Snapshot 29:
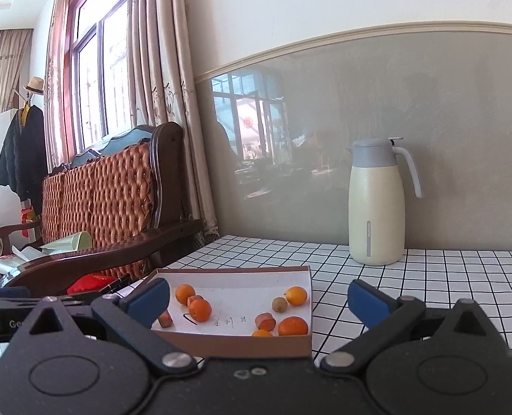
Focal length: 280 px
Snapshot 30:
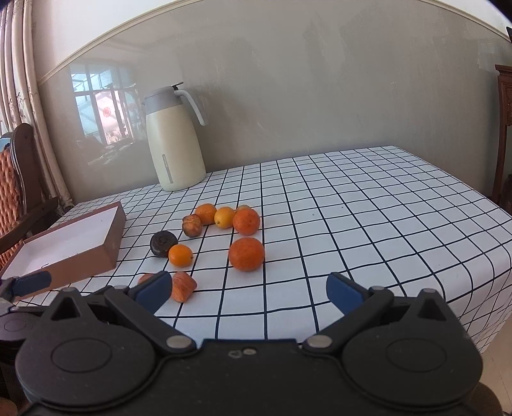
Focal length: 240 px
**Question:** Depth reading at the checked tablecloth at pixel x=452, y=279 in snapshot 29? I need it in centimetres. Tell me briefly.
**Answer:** 43.2 cm or so.

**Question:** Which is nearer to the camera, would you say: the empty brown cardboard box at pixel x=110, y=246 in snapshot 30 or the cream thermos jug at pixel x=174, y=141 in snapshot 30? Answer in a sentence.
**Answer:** The empty brown cardboard box is closer to the camera.

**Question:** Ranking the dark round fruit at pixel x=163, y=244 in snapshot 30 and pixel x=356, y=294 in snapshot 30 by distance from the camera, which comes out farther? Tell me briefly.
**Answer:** The dark round fruit at pixel x=163, y=244 in snapshot 30.

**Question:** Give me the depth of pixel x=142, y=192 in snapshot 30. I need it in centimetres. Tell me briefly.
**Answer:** Around 67.2 cm.

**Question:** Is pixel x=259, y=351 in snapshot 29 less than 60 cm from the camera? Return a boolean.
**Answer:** True

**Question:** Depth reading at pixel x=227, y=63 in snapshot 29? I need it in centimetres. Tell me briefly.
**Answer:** Somewhere near 81.8 cm.

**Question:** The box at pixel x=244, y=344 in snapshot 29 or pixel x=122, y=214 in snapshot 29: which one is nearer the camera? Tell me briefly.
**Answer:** The box at pixel x=244, y=344 in snapshot 29.

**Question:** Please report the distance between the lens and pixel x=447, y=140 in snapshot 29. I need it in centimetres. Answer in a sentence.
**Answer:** I'd estimate 52.7 cm.

